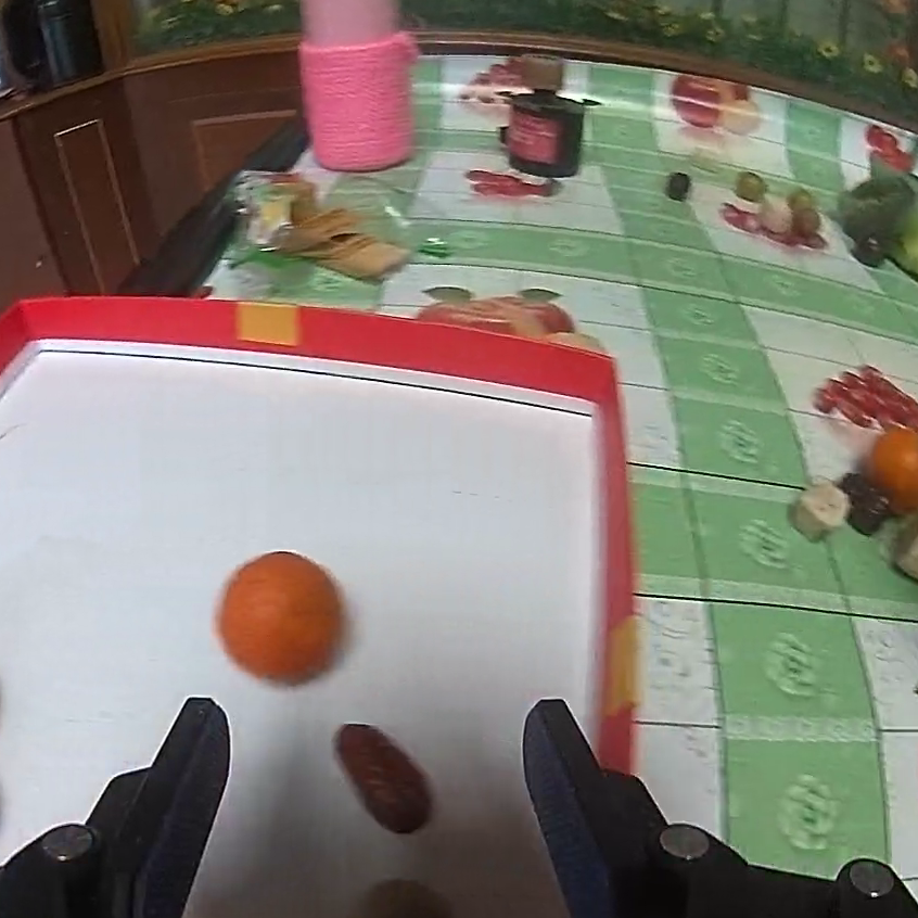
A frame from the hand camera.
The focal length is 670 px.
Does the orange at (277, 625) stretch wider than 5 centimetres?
no
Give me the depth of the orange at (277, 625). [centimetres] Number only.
15.8
